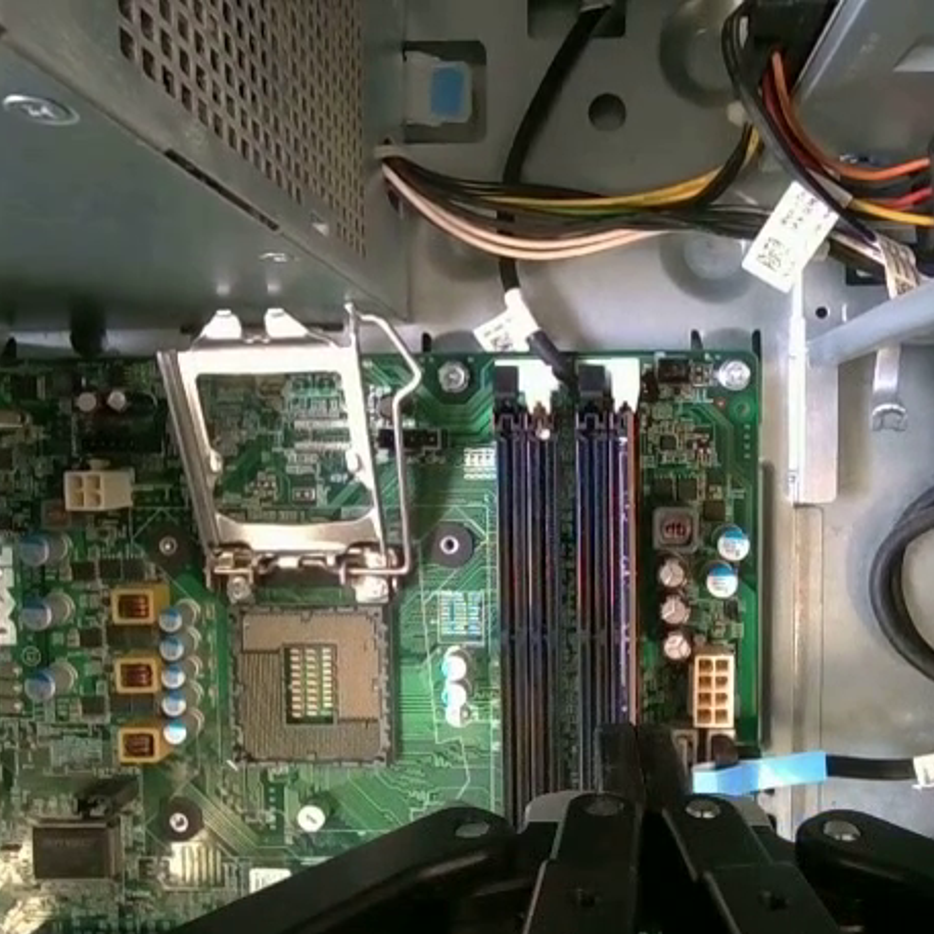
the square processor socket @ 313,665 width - 0.04 meters
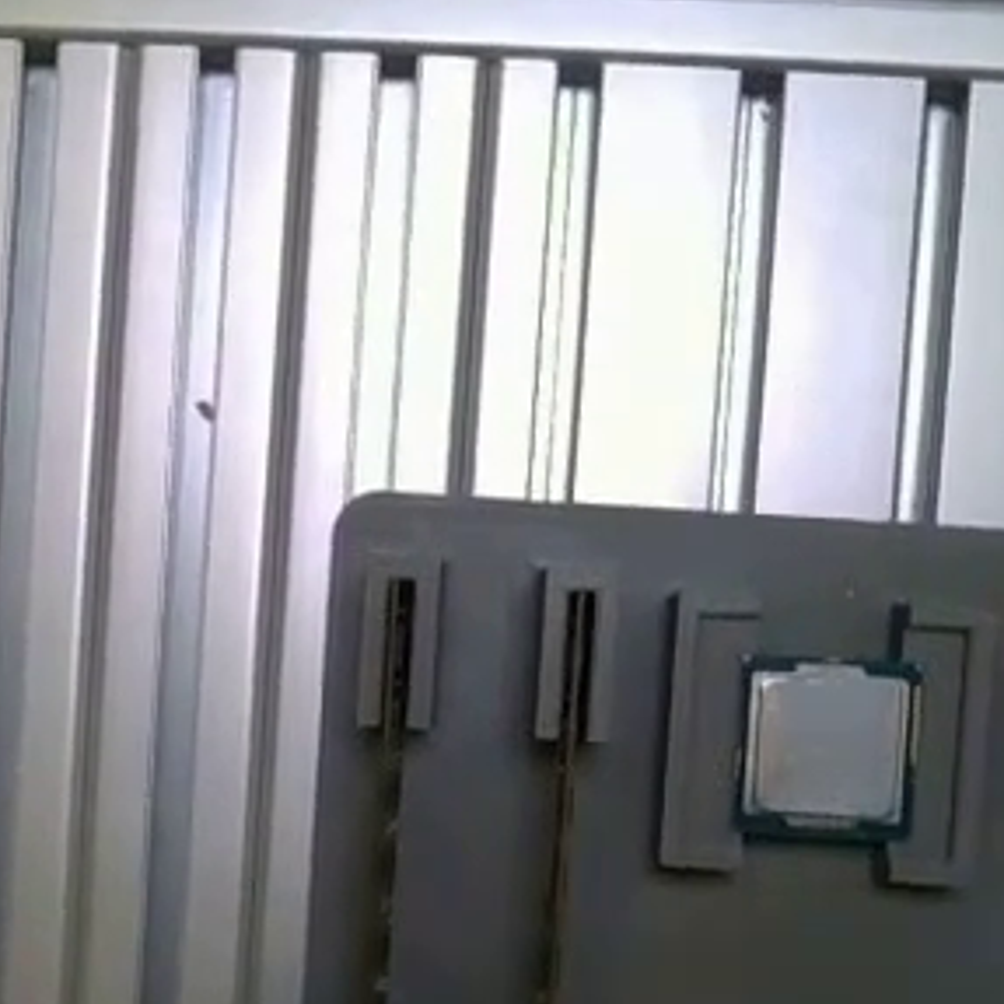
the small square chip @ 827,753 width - 0.03 meters
